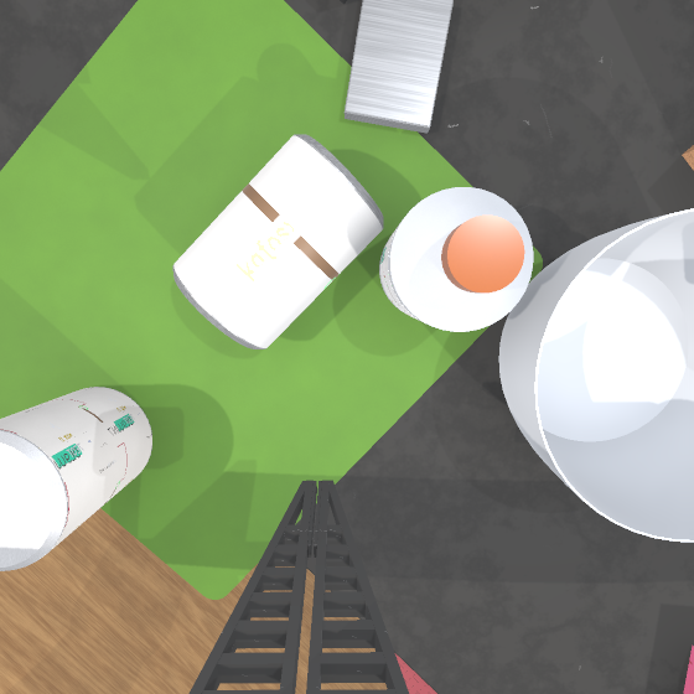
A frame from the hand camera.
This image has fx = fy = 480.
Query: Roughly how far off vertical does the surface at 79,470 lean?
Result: 0 deg
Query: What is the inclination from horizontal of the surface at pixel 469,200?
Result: 53 deg
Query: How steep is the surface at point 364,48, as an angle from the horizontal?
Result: 0 deg
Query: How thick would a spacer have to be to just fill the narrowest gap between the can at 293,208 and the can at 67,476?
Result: 0.095 m
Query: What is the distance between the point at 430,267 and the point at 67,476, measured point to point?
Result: 0.206 m
